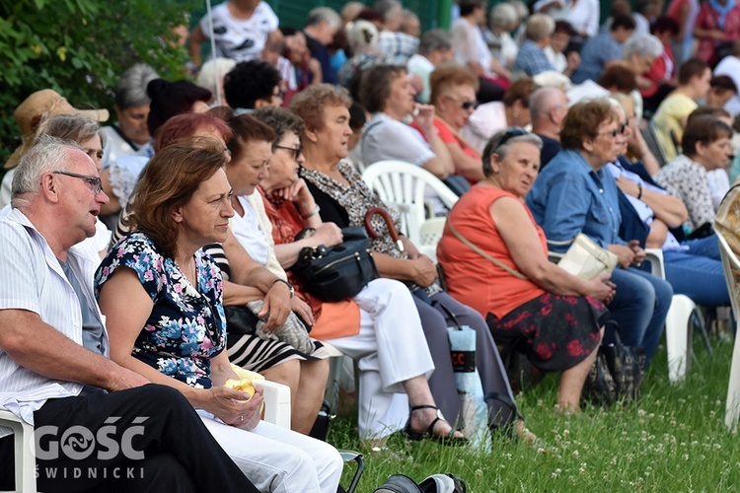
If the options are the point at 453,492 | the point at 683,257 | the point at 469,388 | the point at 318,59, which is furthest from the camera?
the point at 318,59

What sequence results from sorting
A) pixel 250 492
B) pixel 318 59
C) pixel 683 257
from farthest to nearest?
pixel 318 59
pixel 683 257
pixel 250 492

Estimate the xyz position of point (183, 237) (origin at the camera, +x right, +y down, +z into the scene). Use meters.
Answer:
(-0.61, -0.03, 7.68)

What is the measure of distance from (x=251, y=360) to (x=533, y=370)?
14.8 ft

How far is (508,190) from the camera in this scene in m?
12.4

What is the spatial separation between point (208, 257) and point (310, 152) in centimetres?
375

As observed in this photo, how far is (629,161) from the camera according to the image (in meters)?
17.1

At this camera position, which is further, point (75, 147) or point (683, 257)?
point (683, 257)

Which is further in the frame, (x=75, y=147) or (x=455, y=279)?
(x=455, y=279)

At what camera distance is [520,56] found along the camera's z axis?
25578mm

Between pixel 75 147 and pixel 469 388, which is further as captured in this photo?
pixel 469 388

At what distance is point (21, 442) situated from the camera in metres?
6.30

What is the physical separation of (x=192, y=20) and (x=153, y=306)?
14.6m

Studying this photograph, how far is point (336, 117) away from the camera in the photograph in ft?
38.8

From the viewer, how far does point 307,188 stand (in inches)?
438

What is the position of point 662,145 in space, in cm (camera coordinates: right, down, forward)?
(273, -94, 2206)

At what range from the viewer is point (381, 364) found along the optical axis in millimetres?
10539

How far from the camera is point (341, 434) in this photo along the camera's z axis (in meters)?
10.7

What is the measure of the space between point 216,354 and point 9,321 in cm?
141

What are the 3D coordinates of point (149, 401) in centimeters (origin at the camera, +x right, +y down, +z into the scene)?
(-61, 43, 652)

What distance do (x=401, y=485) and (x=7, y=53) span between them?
15.5ft

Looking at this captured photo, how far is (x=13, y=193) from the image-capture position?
708 cm

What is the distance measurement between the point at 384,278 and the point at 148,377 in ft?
12.9
